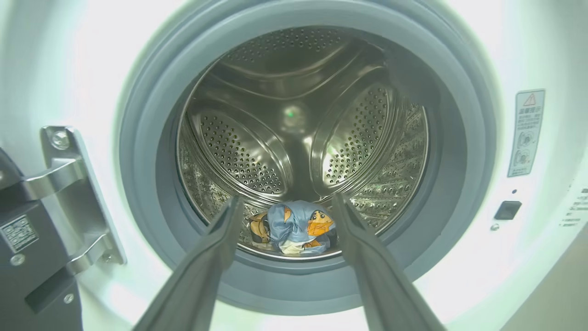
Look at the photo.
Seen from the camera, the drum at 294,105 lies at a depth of 46 centimetres.
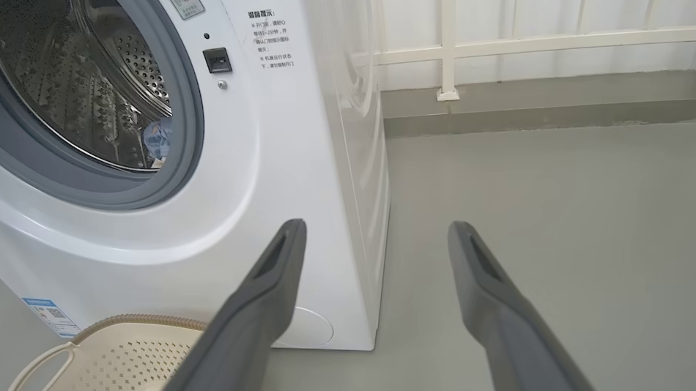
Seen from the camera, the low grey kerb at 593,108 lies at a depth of 92 centimetres.
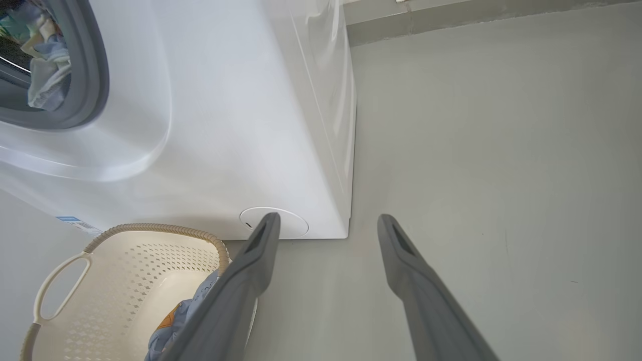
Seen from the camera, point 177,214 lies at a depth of 39 centimetres.
